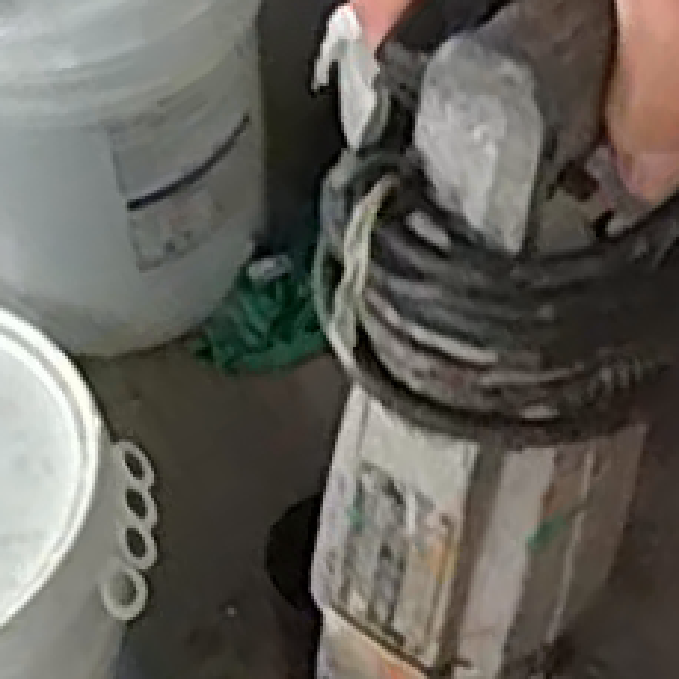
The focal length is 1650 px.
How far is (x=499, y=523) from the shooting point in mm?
439

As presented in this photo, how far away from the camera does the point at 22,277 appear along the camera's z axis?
1.404 m

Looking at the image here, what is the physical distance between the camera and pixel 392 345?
1.287ft

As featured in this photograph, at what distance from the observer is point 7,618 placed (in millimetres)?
904

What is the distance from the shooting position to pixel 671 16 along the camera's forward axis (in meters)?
0.348

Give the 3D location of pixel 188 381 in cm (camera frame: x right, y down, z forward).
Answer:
(-12.4, 3.4, 137.4)

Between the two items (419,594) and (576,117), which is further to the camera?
(419,594)

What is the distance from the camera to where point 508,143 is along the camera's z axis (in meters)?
0.350

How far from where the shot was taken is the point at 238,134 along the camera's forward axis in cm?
138.5

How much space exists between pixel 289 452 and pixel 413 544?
2.853ft

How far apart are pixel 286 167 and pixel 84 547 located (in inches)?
24.02

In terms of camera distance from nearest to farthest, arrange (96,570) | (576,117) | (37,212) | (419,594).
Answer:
(576,117)
(419,594)
(96,570)
(37,212)

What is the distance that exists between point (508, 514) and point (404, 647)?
0.064 m

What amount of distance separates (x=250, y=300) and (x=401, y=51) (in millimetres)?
1205

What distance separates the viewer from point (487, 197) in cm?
36.2

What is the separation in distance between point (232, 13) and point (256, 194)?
20.5 centimetres

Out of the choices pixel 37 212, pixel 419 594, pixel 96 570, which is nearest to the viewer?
pixel 419 594

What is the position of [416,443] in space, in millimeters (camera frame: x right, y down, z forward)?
(20, 26, 422)

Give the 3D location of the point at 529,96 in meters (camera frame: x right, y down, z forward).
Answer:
(0.040, -0.051, 0.341)

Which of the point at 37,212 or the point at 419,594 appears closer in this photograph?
the point at 419,594

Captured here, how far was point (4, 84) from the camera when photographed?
1221 mm

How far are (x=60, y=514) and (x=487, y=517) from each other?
54.9 cm
